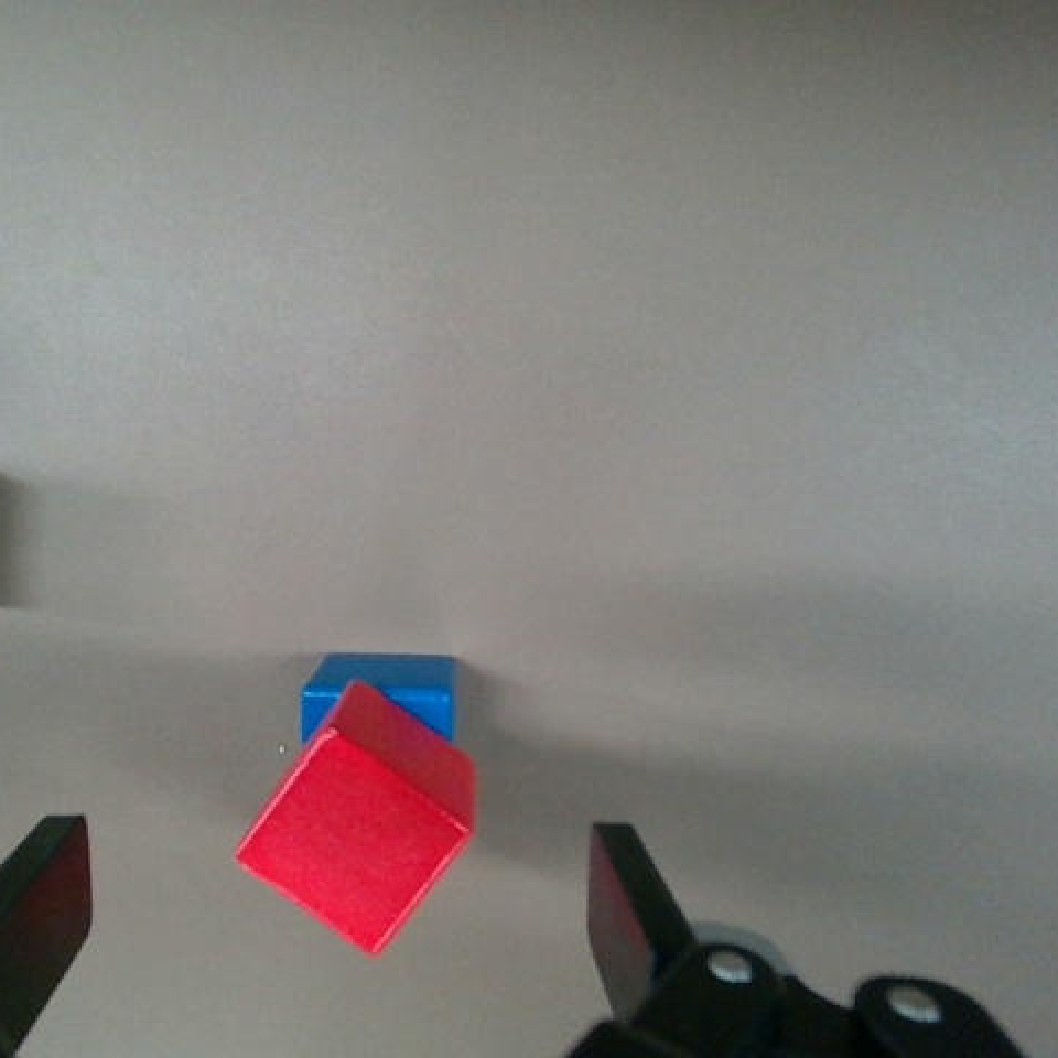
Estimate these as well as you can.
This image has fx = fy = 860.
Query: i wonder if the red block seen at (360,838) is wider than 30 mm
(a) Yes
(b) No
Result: (a)
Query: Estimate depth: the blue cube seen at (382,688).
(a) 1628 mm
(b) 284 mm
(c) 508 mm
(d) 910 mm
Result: (b)
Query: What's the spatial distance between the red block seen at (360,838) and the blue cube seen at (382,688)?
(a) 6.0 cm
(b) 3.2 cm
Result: (a)
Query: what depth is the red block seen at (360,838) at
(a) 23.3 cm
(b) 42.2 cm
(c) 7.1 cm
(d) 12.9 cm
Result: (a)
